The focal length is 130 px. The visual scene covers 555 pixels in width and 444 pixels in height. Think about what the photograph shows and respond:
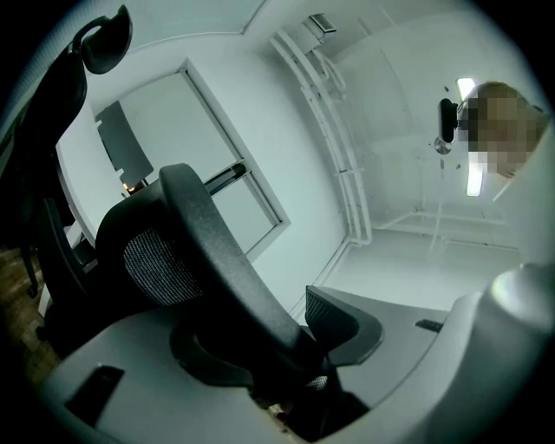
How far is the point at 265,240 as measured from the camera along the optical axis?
4.630 feet

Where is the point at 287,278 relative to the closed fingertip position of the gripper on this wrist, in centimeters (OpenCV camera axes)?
(12.1, 60.5, 138.7)

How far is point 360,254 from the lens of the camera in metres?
2.09

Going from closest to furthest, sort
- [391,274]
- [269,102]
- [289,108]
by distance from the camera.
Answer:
[269,102] < [289,108] < [391,274]

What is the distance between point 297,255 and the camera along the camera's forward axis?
5.079 ft

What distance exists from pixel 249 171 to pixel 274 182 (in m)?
0.28

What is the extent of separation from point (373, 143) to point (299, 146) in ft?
4.04

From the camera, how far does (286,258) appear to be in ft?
4.78

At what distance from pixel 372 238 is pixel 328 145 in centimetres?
191.0

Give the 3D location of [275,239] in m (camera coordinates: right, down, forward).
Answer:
(-0.014, 0.166, 1.344)

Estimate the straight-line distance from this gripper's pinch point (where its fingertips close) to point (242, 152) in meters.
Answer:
1.33

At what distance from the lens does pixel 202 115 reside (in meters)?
0.93

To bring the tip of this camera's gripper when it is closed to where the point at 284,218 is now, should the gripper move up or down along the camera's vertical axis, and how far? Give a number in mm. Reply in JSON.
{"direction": "up", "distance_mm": 117}

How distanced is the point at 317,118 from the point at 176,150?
155.0cm

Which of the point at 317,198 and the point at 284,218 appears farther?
the point at 317,198

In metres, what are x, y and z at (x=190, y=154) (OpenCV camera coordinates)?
(-0.741, -0.594, 0.935)

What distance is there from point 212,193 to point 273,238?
75.4 cm

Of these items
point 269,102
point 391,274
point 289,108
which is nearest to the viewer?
point 269,102

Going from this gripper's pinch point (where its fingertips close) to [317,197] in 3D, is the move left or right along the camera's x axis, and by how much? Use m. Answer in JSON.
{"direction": "right", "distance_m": 0.537}

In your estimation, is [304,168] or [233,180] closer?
[233,180]

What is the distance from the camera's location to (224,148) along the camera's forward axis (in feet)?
3.59

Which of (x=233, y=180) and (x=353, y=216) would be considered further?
(x=353, y=216)

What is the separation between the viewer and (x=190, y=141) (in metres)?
0.91

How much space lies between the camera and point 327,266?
1950 mm

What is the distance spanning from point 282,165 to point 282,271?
46.08 inches

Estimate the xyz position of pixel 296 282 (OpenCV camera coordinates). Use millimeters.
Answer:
(249, 750, 1590)

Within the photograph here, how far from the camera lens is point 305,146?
1486 millimetres
